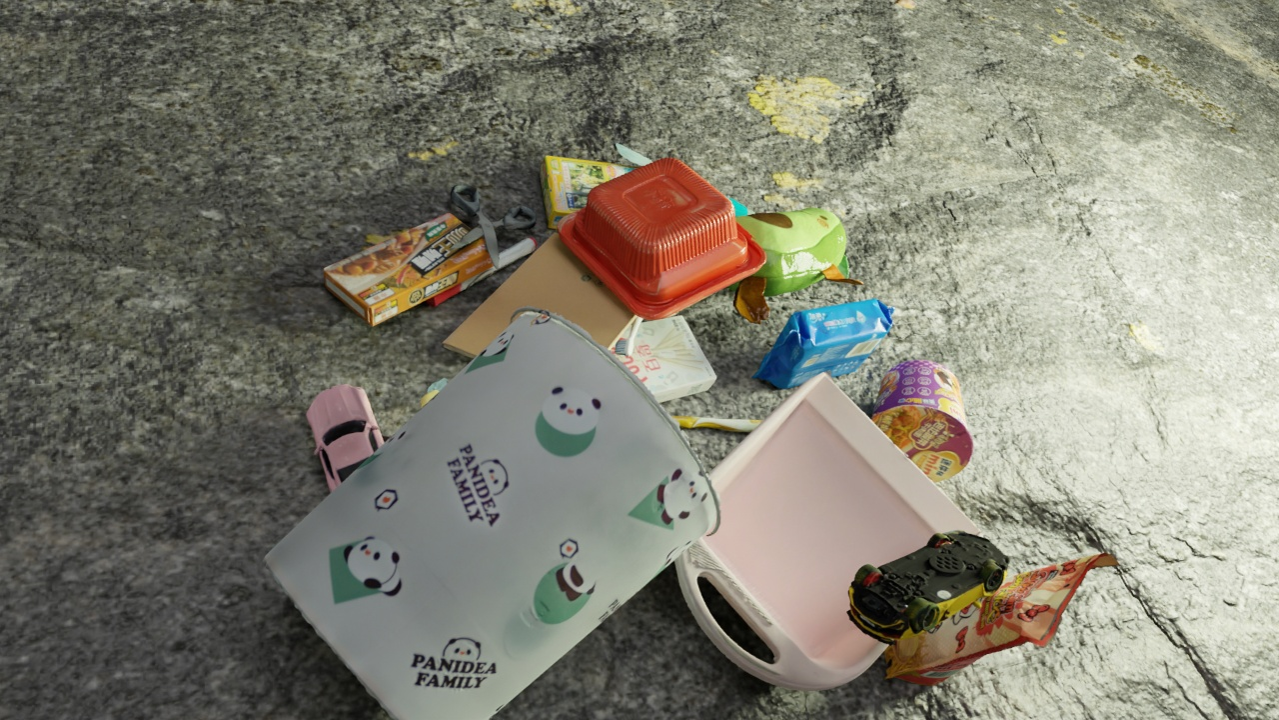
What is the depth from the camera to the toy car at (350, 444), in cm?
77.0
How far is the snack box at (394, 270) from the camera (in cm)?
90.1
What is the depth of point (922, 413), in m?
0.94
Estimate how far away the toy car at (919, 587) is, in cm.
76.7
